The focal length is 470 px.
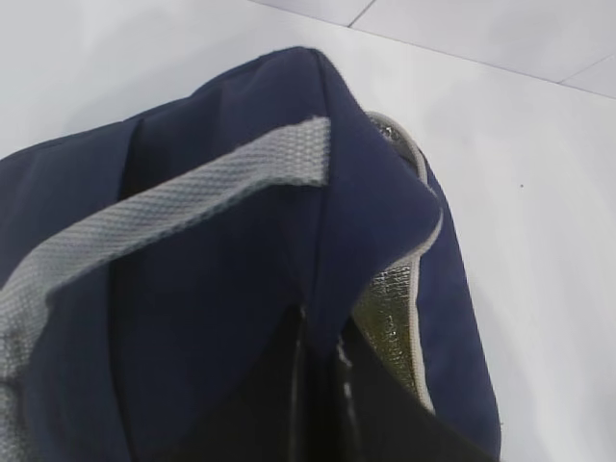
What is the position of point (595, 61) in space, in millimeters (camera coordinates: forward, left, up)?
(633, -381, 205)

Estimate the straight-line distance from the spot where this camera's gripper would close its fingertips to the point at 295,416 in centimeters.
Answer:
4.9

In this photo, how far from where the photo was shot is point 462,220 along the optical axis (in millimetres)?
514

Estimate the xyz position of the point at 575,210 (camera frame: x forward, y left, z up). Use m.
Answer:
(0.622, -0.348, 0.007)

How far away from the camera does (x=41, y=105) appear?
0.34m

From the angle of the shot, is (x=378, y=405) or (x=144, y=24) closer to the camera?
(x=378, y=405)

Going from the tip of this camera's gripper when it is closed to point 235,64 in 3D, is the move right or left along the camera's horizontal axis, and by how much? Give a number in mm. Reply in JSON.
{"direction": "left", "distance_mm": 68}

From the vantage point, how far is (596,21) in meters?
0.55

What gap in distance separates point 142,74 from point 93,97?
45 millimetres

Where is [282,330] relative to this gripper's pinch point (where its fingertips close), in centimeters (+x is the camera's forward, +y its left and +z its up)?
(-1.9, 0.8, 1.1)

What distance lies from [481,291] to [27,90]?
17.50 inches

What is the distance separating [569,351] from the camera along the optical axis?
539mm

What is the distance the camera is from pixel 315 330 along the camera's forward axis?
0.348 feet

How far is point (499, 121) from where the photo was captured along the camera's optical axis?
596 mm

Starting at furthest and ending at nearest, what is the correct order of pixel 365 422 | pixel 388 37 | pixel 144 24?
pixel 388 37, pixel 144 24, pixel 365 422

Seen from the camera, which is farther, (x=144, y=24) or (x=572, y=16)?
(x=572, y=16)

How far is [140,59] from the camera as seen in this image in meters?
0.38

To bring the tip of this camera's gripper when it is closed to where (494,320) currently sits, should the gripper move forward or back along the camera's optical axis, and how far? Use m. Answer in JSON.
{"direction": "forward", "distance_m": 0.375}

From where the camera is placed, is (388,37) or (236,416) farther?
(388,37)

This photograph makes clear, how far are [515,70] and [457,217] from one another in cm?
25.5

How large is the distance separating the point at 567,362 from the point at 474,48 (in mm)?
378

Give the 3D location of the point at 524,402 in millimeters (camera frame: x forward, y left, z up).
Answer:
(483, -218, -189)

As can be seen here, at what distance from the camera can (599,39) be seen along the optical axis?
584 millimetres

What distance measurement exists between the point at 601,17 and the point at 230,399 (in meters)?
0.63

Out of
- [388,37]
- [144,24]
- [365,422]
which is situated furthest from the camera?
[388,37]

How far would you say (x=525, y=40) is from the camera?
569 mm

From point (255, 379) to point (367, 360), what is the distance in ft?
0.07
